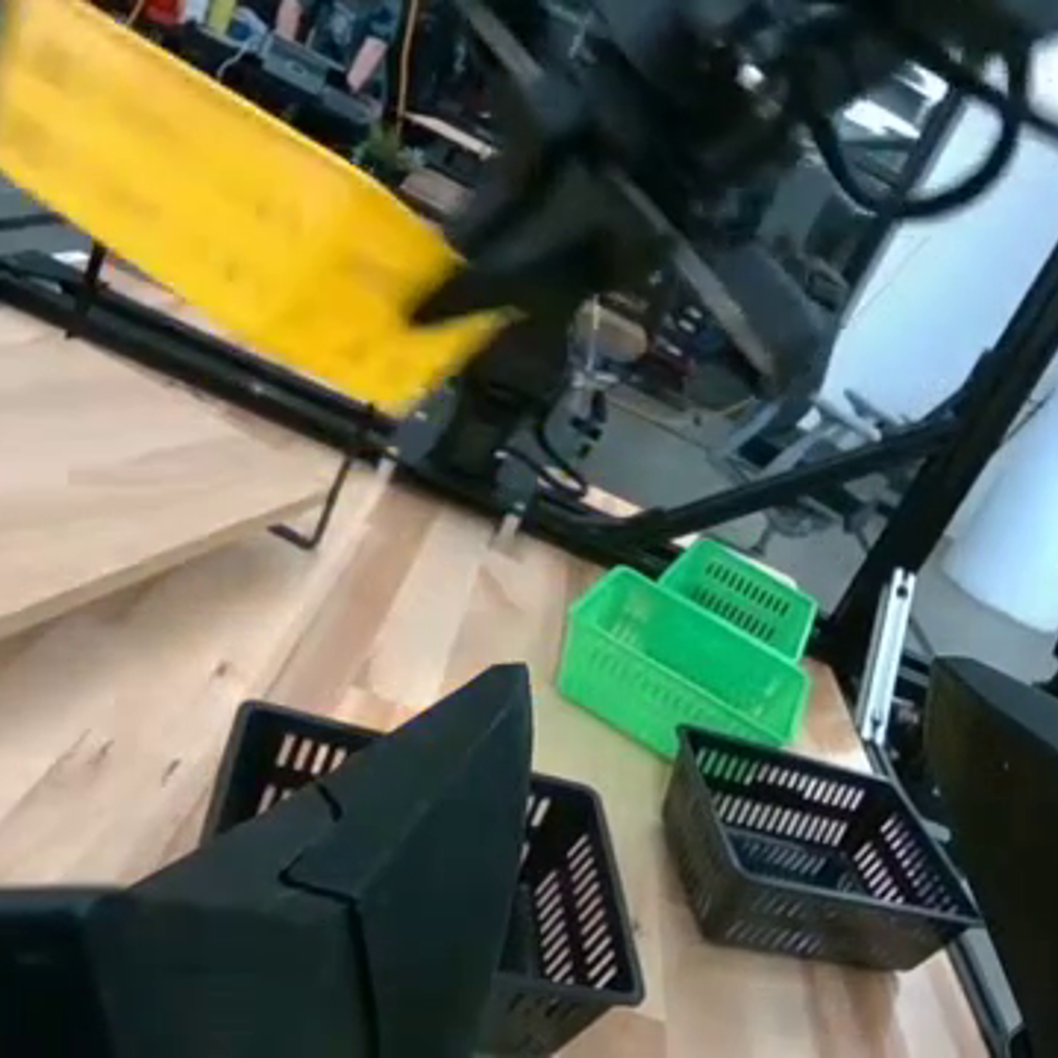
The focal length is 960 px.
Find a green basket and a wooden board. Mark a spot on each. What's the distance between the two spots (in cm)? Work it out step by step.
Green basket: pixel (712, 574), depth ≈ 79.0 cm
Wooden board: pixel (124, 480), depth ≈ 48.1 cm
Difference across the image ≈ 32.6 cm
Depth difference = 79.0 − 48.1 = 30.9 cm
Distance = √(difference across the image² + depth difference²) = √(32.6² + 30.9²) = 44.9 cm
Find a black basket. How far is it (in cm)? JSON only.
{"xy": [839, 833], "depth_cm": 56.5}
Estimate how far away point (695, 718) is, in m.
0.568
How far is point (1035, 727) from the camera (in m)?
0.085
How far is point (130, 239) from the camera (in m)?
0.285
